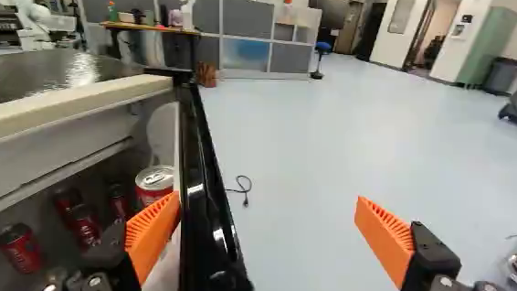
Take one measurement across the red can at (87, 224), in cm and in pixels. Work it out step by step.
Real size ≈ 5.8 cm
Edge pixels: (72, 230), (96, 221)
Apparent size = √((96 − 72)² + (230 − 221)²) = 26 px
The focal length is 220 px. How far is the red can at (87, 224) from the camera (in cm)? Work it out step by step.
Depth = focal length × real size / apparent size = 220 × 5.8 / 26 = 49.1 cm
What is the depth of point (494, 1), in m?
4.37
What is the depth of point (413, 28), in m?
6.02
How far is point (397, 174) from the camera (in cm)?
171.1
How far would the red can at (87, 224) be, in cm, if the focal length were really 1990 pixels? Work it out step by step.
Depth = focal length × real size / apparent size = 1990 × 5.8 / 26 = 443.9 cm
